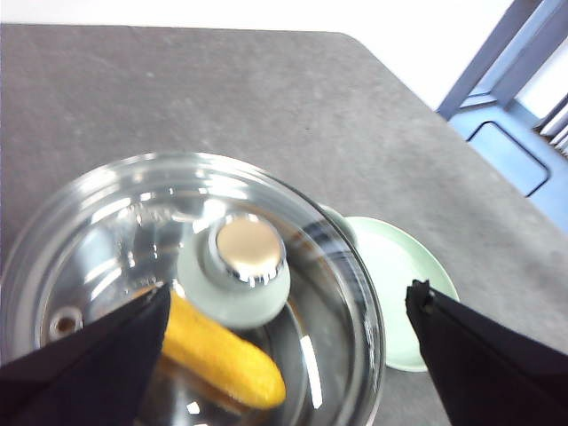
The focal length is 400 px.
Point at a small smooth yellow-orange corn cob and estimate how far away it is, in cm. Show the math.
Pixel: (222, 354)
Opposite edges: (204, 380), (235, 334)
Apparent span = sqrt((235 - 204)^2 + (380 - 334)^2) = 55 px
Real span: about 3.6 cm
Distance from the camera = focal length * real span / apparent span = 400 * 3.6 / 55 = 26.2 cm
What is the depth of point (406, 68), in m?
1.23
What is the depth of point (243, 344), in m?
0.28
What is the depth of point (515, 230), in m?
0.70
